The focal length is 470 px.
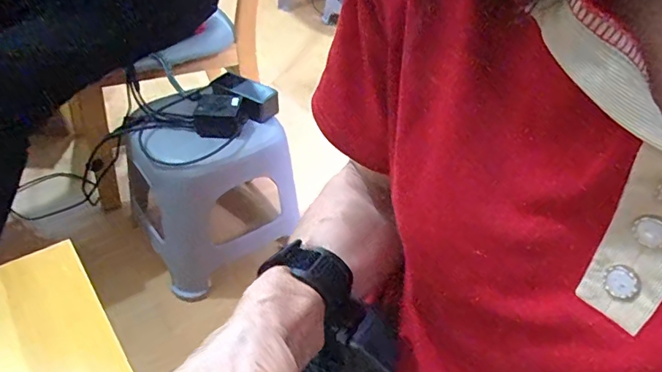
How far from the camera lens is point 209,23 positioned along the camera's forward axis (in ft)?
3.29

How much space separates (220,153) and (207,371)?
25.22 inches

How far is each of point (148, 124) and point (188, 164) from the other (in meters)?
0.14

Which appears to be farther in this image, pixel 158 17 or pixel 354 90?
pixel 158 17

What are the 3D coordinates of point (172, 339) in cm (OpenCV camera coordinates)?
(-30.6, 29.7, 91.7)

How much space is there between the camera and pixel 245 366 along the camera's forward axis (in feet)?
0.67

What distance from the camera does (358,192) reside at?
1.157ft

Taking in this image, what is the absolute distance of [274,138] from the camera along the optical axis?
883mm

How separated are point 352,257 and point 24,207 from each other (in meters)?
1.01

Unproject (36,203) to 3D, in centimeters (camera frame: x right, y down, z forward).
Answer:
(-65.9, 4.0, 106.2)

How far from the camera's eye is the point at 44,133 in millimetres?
1260

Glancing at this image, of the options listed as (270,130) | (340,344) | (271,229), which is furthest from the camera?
(271,229)

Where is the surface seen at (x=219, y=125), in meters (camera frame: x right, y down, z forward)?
(-0.200, -0.109, 0.850)

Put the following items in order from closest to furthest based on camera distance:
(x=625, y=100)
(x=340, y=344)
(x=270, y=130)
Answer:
(x=625, y=100), (x=340, y=344), (x=270, y=130)

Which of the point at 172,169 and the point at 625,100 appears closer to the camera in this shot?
the point at 625,100

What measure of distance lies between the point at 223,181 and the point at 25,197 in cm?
54.3

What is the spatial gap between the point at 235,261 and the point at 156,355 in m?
0.22

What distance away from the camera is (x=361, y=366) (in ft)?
1.01

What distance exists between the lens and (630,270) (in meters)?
0.18

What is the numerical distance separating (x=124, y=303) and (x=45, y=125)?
574 millimetres

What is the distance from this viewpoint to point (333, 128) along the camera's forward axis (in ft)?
1.11

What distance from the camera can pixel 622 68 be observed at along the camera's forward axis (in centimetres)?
15.2
